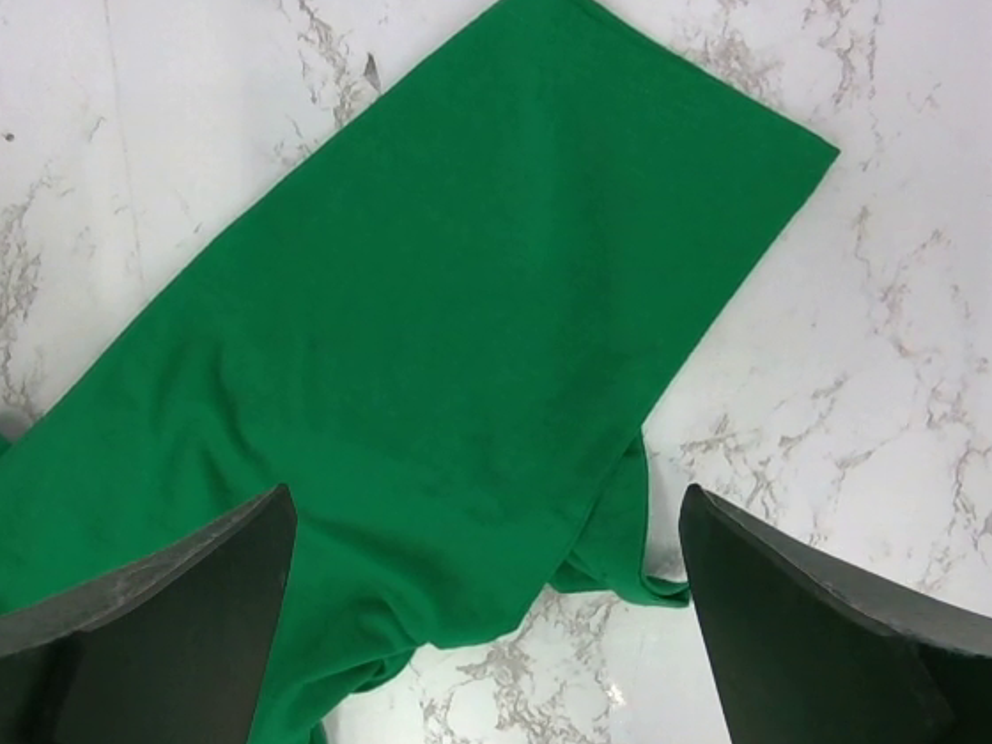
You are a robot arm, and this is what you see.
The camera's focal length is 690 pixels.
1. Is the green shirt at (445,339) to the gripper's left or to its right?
left
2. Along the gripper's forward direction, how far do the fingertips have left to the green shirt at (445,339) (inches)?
around 5.5in
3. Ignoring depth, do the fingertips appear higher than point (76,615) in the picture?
yes
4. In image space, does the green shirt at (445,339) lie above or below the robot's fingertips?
above
